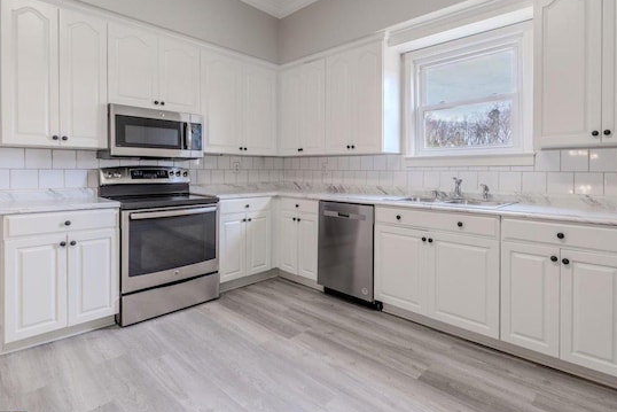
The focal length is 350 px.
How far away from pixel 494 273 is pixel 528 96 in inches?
55.8

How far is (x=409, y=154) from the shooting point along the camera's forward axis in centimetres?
330

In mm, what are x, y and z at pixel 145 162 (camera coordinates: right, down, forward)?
(-1496, -405, 3282)

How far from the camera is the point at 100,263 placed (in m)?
2.55

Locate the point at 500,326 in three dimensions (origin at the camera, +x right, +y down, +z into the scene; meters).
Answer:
(1.21, 0.75, 2.20)

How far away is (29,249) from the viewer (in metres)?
2.26

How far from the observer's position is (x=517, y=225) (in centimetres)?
208

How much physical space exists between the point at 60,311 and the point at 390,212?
7.79 ft

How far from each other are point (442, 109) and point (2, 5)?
3355mm

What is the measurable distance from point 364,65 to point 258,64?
1.30 meters

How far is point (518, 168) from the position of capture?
8.49 feet

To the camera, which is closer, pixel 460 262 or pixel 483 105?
pixel 460 262

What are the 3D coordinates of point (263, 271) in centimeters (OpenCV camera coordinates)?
(-46, 67, 371)

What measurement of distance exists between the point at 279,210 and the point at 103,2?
7.52 ft

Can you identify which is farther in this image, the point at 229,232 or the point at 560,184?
the point at 229,232

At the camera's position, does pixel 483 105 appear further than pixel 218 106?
No

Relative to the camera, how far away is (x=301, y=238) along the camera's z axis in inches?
139

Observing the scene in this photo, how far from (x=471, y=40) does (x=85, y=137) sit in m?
3.16

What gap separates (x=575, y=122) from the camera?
6.76ft

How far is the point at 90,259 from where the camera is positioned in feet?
8.21

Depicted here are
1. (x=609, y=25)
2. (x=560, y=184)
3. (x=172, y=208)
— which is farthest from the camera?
(x=172, y=208)

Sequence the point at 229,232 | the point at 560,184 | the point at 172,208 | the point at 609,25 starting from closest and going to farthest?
the point at 609,25 → the point at 560,184 → the point at 172,208 → the point at 229,232

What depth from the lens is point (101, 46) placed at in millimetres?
2749
